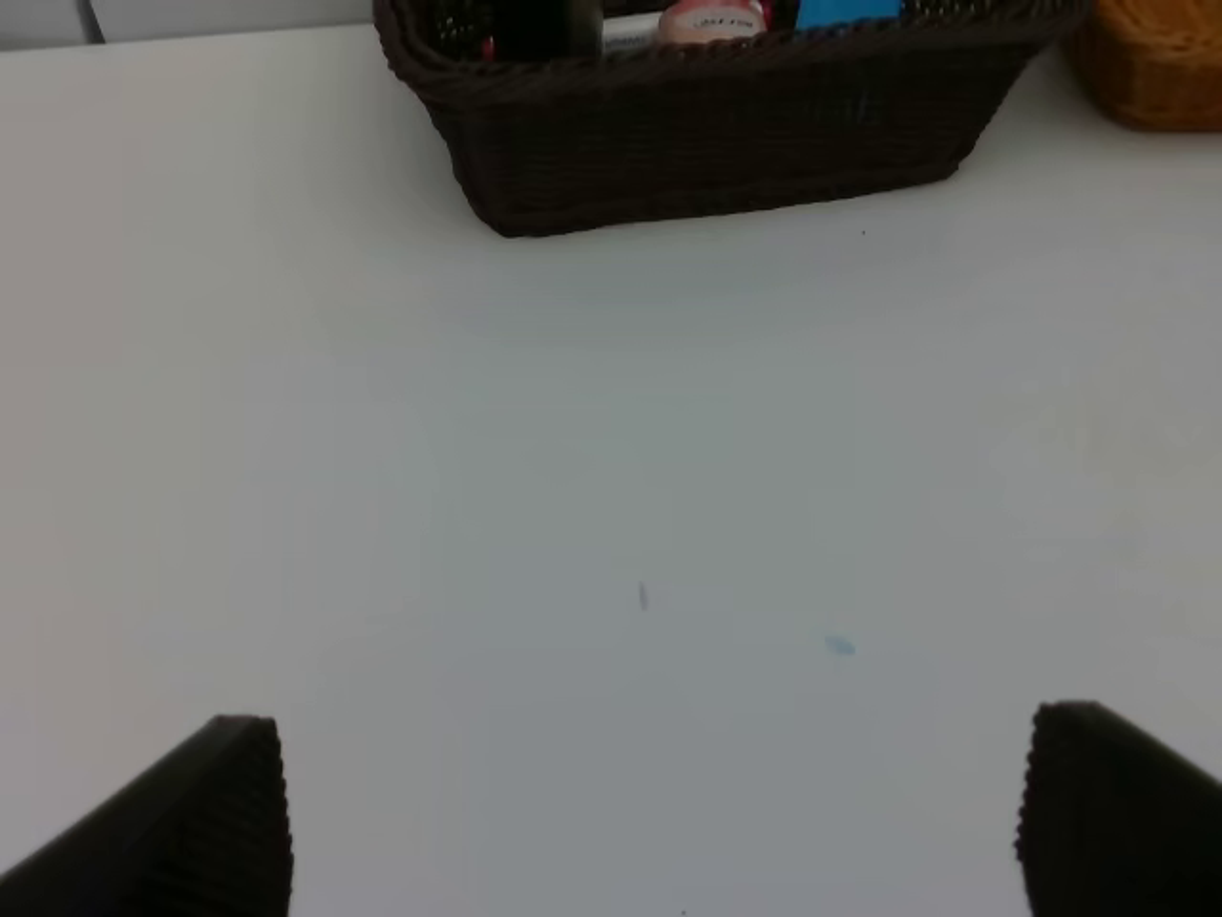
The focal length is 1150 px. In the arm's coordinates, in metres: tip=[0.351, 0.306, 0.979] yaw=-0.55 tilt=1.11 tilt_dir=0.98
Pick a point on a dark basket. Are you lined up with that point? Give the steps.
Dark basket: at (728, 123)
Going straight down, the gripper lands: below the picture
Offset right in the picture: about 0.055 m
Offset up in the picture: about 0.361 m
Picture right, in the arm's axes = (cos(yaw), sin(yaw)) = (cos(-0.55), sin(-0.55)) = (0.853, -0.523)
Picture up, in the arm's axes = (-sin(yaw), cos(yaw)) = (0.523, 0.853)
Move = offset right * picture right + offset up * picture up = 0.055 * (0.853, -0.523) + 0.361 * (0.523, 0.853) = (0.236, 0.279) m
New position = tip + move = (0.351, 0.306) + (0.236, 0.279) = (0.587, 0.585) m
Length of the move = sqrt(0.236^2 + 0.279^2) = 0.365 m
Lined up (within 0.02 m)? 0.365 >= 0.02, so no
